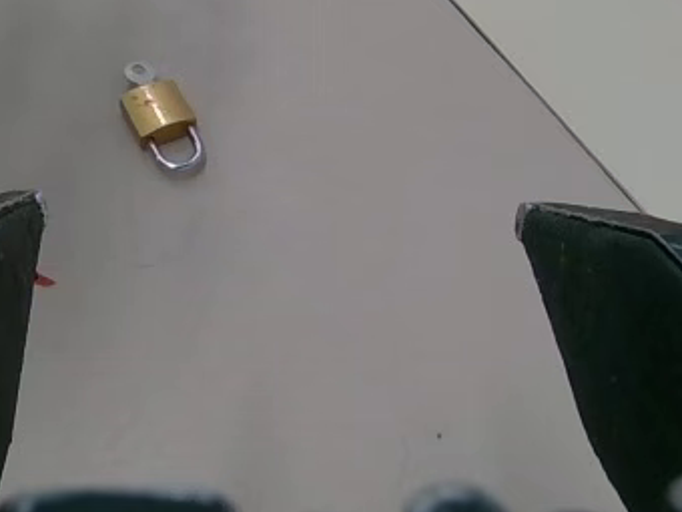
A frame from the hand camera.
(1) Which is nearer to the camera, would you say: the padlock located at (161,117) or pixel (586,49)?
Solution: padlock located at (161,117)
(2) Of pixel (35,247) and pixel (267,354), which is a longer way from the camera?
Solution: pixel (267,354)
(3) Distance from the padlock located at (161,117) to pixel (564,65) in centimeters? Just the number.
Solution: 17.8
(4) What's the camera's distance to pixel (169,468) in centimeters? Just the number.
Solution: 22.9
(5) Could you estimate how far pixel (564,65) is from the camera in centimeters? Just the number.
Solution: 35.2
(6) Does pixel (390,33) lie farther from the camera than pixel (153,426)? Answer yes or no.
Solution: Yes.
